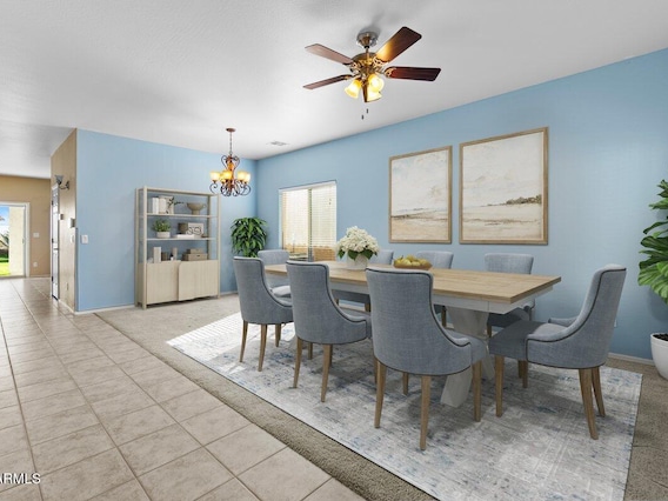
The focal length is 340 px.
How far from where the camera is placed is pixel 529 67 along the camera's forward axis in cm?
330

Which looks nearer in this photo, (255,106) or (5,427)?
(5,427)

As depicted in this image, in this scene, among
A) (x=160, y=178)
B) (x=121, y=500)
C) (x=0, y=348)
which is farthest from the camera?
(x=160, y=178)

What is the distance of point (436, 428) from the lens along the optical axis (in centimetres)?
204

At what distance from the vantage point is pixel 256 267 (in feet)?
9.31

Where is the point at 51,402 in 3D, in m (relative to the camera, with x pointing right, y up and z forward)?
(-1.98, -1.06, 2.38)

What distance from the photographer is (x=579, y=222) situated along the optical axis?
346 centimetres

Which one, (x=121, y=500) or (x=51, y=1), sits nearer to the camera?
(x=121, y=500)

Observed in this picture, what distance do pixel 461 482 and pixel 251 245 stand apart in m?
5.63

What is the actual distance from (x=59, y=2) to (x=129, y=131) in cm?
312

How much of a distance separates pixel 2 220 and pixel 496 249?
12118 mm

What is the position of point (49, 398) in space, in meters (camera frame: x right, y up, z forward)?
(-2.04, -1.06, 2.45)

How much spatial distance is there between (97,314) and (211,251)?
6.84 ft

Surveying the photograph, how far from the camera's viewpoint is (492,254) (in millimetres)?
3474

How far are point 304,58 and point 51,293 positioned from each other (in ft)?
23.5

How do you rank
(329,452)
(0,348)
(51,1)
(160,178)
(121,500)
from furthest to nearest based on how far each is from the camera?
1. (160,178)
2. (0,348)
3. (51,1)
4. (329,452)
5. (121,500)

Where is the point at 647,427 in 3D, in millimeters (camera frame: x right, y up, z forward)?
(1865, -1053, 2048)

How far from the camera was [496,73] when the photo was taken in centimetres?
340

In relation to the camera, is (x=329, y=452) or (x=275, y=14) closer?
(x=329, y=452)

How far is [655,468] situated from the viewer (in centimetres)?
169

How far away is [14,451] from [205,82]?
3332 millimetres

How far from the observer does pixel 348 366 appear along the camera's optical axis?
3.05m

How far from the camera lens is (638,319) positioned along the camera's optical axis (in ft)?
10.5
